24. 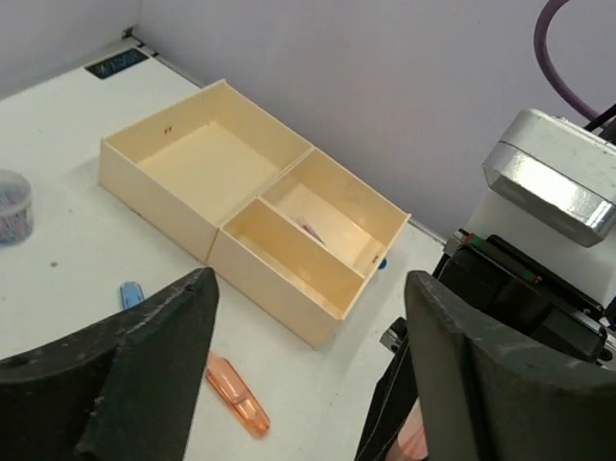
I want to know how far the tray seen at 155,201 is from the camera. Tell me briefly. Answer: From the lens, the tray seen at 155,201 is about 54.0 centimetres away.
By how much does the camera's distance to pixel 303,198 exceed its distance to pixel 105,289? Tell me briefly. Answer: Relative to pixel 105,289, pixel 303,198 is further back by 19.6 centimetres.
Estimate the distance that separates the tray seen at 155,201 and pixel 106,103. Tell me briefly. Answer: A straight line from the tray seen at 155,201 to pixel 106,103 would be 22.3 centimetres long.
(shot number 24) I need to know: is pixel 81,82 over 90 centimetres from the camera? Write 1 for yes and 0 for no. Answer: 0
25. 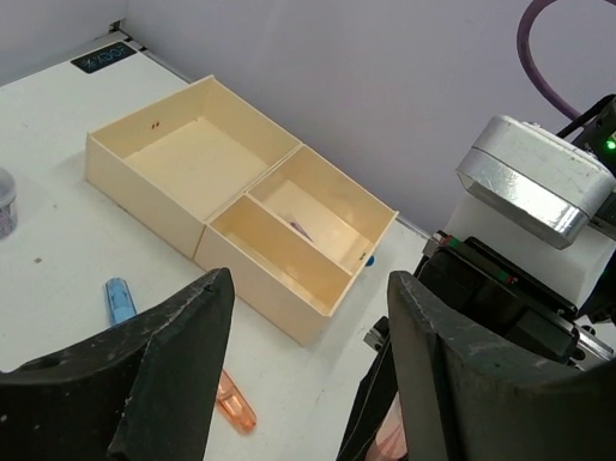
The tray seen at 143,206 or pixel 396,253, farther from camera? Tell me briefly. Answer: Of the two, the tray seen at 143,206 and pixel 396,253, the farther is pixel 396,253.
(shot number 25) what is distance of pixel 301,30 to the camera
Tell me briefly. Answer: The range from the camera to pixel 301,30 is 70.1 centimetres.
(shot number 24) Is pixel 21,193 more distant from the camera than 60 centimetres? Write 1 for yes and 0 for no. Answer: 0
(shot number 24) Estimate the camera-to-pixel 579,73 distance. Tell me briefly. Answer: The depth of pixel 579,73 is 58.7 centimetres.
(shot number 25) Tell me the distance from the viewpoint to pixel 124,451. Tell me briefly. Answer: The camera sees pixel 124,451 at a depth of 7.2 centimetres.
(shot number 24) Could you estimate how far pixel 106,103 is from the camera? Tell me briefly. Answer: The distance between the lens and pixel 106,103 is 66.8 centimetres.
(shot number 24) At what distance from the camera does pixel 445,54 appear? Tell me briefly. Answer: Along the camera's viewing axis, pixel 445,54 is 64.2 centimetres out.
